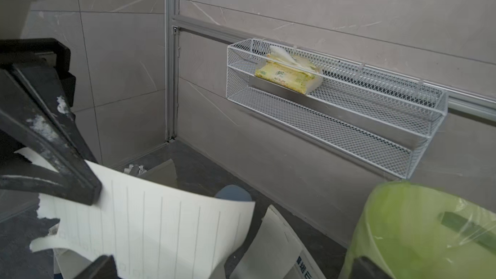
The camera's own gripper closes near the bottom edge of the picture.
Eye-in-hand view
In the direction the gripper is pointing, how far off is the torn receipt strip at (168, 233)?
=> 2.3 centimetres
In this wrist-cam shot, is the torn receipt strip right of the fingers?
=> Nope
